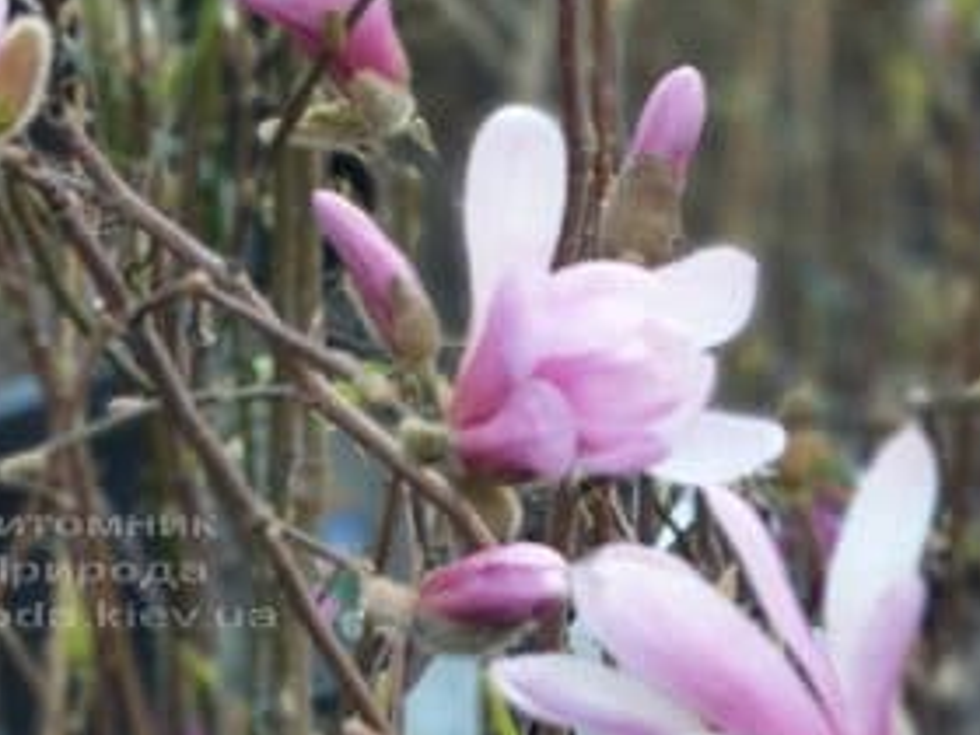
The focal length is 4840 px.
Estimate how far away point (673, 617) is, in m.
0.99
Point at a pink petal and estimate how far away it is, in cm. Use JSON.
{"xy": [698, 649], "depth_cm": 98.8}
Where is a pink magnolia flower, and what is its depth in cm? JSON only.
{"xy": [754, 684], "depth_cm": 98.5}
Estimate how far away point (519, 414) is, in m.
1.01
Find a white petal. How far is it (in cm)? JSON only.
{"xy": [512, 197], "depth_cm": 103.3}
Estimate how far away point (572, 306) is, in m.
1.02
